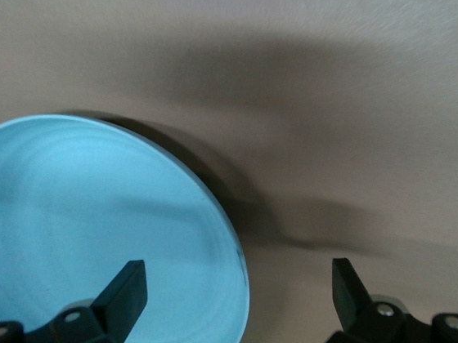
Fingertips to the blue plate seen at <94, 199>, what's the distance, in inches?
4.2
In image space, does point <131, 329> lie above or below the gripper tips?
below
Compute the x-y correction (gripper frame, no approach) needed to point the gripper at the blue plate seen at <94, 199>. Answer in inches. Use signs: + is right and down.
[-3.8, -0.9]
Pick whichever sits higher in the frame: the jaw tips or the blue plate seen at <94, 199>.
the blue plate seen at <94, 199>
